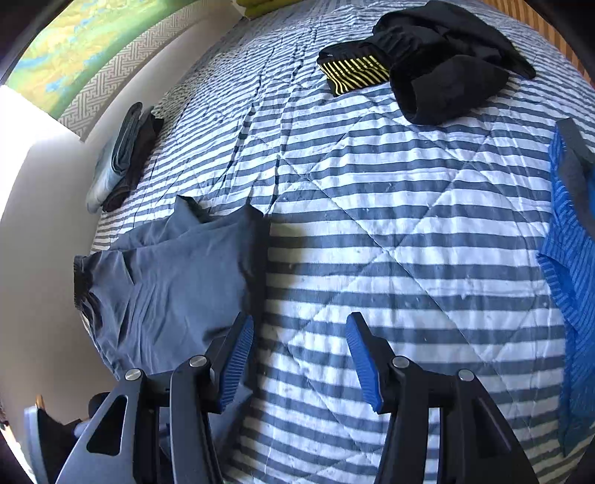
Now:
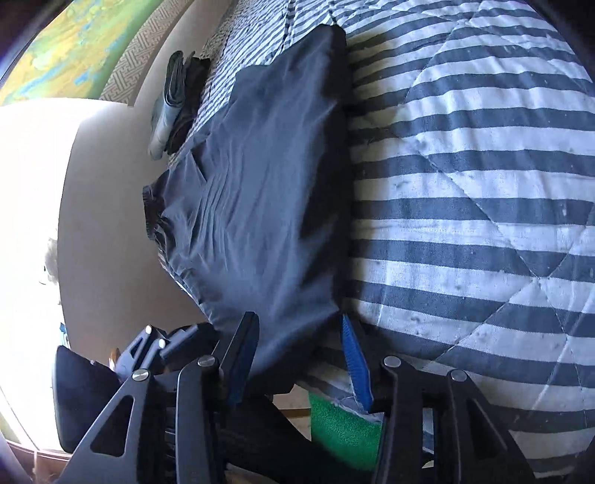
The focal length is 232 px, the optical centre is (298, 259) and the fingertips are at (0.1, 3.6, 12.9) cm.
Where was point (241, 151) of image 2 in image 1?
[167, 286]
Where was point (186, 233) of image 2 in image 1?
[113, 321]
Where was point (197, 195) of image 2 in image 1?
[125, 292]
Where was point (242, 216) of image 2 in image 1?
[167, 345]
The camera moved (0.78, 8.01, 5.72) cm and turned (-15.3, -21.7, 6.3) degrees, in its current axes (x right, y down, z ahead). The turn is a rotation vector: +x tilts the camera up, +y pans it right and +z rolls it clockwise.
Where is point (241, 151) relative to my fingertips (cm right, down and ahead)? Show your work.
Same point in image 1: (167, 286)
Lens distortion: too large to triangulate
Estimated depth ≈ 20.3 cm
Right of the camera ≈ -5.5 cm
Down from the camera ≈ -10.4 cm
Offset = (right, down, depth) - fingertips = (-5.5, -10.4, 20.3) - (0.1, 3.6, 12.9) = (-5.6, -14.0, 7.4) cm
Between the fingers? no
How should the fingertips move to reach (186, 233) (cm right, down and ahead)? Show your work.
Same point in image 1: (113, 321)
Lens distortion: too large to triangulate
Estimated depth ≈ 31.2 cm
Right of the camera ≈ -16.6 cm
Down from the camera ≈ -3.7 cm
Offset = (right, down, depth) - fingertips = (-16.6, -3.7, 31.2) - (0.1, 3.6, 12.9) = (-16.7, -7.3, 18.3) cm
Between the fingers? no
